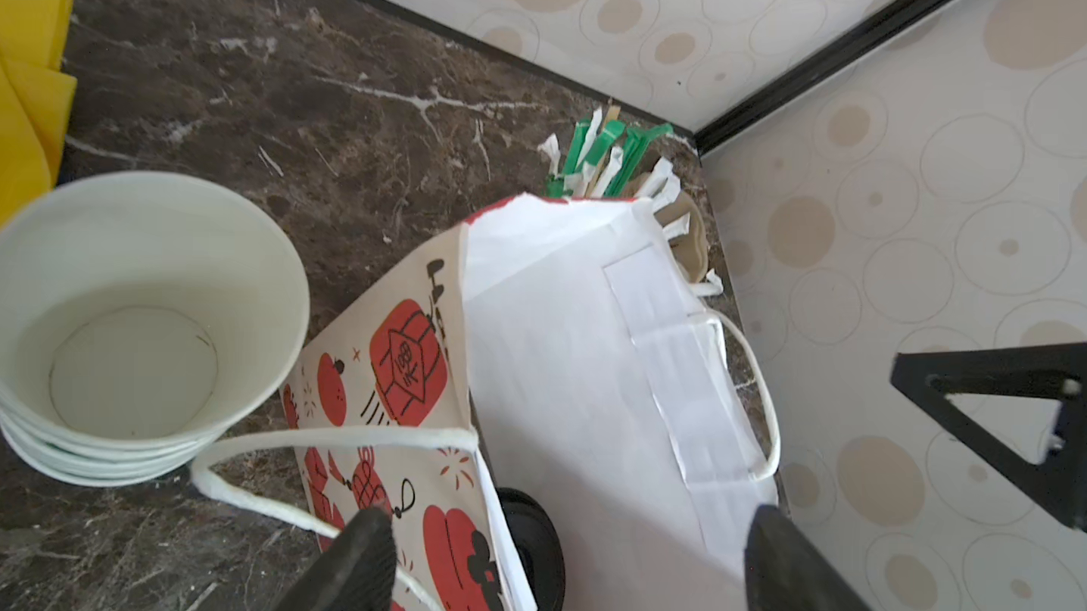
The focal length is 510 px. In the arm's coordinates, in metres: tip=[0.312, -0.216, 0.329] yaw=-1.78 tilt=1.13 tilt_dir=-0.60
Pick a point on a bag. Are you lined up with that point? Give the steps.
Bag: at (540, 313)
Where the gripper would land if lowered straight down: (239, 555)
Error right in the picture ≈ 0.107 m
Error up in the picture ≈ 0.123 m
Picture right, in the arm's axes = (cos(yaw), sin(yaw)) = (cos(-1.78), sin(-1.78)) = (-0.208, -0.978)
Picture up, in the arm's axes = (-sin(yaw), cos(yaw)) = (0.978, -0.208)
Move = error right * picture right + error up * picture up = 0.107 * (-0.208, -0.978) + 0.123 * (0.978, -0.208) = (0.098, -0.130) m
Target = tip + move = (0.312, -0.216) + (0.098, -0.130) = (0.410, -0.346) m
Distance to move = sqrt(0.098^2 + (-0.130)^2) = 0.163 m
Lined up (within 0.02 m)? 0.163 >= 0.02, so no
